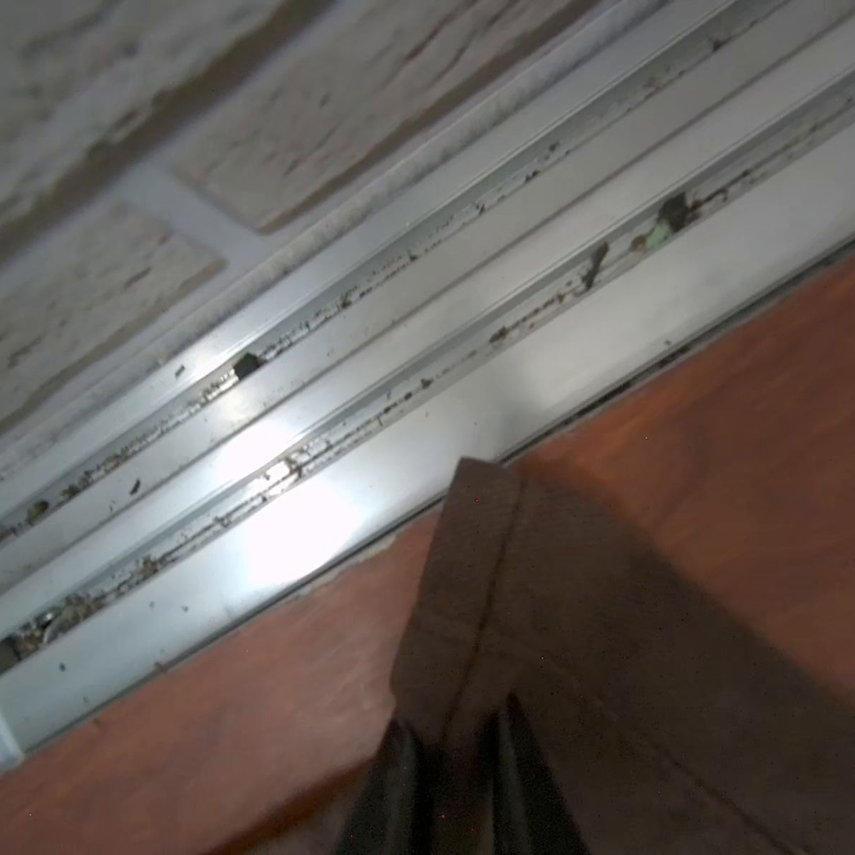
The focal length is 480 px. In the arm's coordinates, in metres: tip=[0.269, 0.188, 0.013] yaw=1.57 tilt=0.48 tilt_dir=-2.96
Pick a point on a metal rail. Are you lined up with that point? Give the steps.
Metal rail: at (304, 414)
Spot straight below the gripper: (462, 706)
Error right in the picture ~ -0.045 m
Error up in the picture ~ 0.057 m
Picture right, in the arm's axes = (cos(yaw), sin(yaw)) = (cos(1.57), sin(1.57)) = (0.001, 1.000)
Picture up, in the arm's axes = (-sin(yaw), cos(yaw)) = (-1.000, 0.001)
Move = error right * picture right + error up * picture up = -0.045 * (0.001, 1.000) + 0.057 * (-1.000, 0.001) = (-0.057, -0.045) m
New position = tip + move = (0.269, 0.188) + (-0.057, -0.045) = (0.212, 0.143) m
Length of the move = sqrt((-0.057)**2 + (-0.045)**2) = 0.073 m
Lined up (within 0.02 m)? 0.073 >= 0.02, so no
